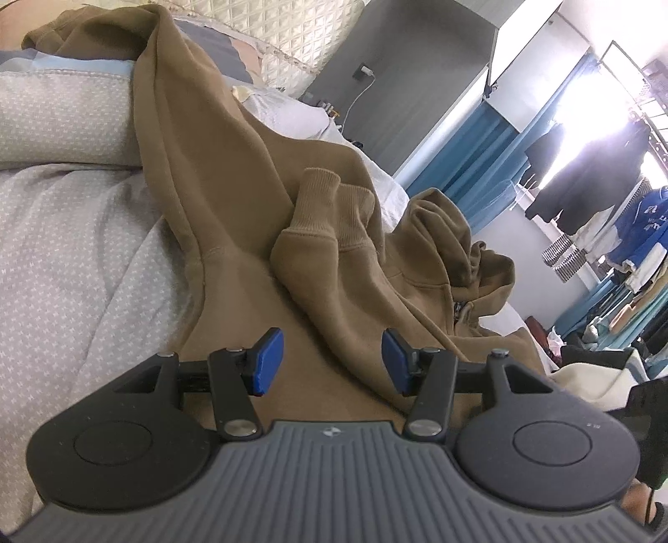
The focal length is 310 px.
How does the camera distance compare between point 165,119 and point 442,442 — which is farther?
point 165,119

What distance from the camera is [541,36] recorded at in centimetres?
150.0

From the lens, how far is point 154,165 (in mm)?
215

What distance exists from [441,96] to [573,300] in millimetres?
2151

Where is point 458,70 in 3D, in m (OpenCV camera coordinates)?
(0.618, -0.973, 1.258)

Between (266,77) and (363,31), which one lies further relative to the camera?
(363,31)

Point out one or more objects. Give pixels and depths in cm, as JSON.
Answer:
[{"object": "bed", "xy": [75, 251], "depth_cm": 16.1}]

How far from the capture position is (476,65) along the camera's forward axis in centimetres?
121.5

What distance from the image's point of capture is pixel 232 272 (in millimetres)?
205

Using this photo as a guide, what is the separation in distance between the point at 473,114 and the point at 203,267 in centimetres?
244.1

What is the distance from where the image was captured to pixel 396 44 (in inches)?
50.77

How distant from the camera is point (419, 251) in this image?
0.526 metres

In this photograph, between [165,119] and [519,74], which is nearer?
[165,119]

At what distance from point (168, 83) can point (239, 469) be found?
310 mm

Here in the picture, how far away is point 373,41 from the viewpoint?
1.201 metres

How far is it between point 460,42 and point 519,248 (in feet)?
5.525

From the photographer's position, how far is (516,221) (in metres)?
2.184

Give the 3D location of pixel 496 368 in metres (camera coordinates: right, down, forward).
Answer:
(0.050, 0.032, 0.083)
